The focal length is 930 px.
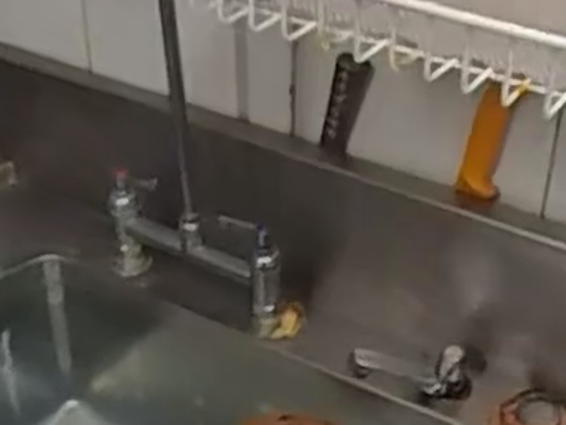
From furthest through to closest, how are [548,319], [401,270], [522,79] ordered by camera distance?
1. [401,270]
2. [548,319]
3. [522,79]

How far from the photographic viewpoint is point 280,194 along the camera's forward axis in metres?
1.050

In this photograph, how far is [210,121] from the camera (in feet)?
3.533

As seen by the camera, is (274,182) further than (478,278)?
Yes

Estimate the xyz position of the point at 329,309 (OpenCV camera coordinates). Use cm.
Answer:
(5.5, 11.1, 108.0)

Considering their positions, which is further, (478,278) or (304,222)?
(304,222)

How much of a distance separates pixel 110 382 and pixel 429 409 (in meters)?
0.462

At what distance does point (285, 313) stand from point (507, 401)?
0.863 ft

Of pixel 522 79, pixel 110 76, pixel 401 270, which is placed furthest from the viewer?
pixel 110 76

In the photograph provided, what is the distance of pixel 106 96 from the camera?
1160mm

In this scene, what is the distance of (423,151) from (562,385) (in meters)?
0.283

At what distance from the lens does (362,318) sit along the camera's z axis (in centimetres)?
106.4

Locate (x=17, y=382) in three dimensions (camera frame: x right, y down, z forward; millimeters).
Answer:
(-345, 225, 1310)

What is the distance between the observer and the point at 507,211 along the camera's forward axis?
36.72 inches

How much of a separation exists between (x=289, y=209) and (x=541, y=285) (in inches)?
11.80

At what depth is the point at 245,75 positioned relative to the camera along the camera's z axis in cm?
106.3

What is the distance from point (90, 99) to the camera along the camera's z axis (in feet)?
3.847

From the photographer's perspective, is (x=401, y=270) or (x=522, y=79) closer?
(x=522, y=79)

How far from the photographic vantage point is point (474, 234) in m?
0.921

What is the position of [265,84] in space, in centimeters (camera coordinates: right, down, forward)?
(-1.7, -14.2, 105.6)

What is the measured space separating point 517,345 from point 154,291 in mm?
427

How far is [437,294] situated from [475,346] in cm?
7.1

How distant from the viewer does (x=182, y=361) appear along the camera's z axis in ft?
3.778
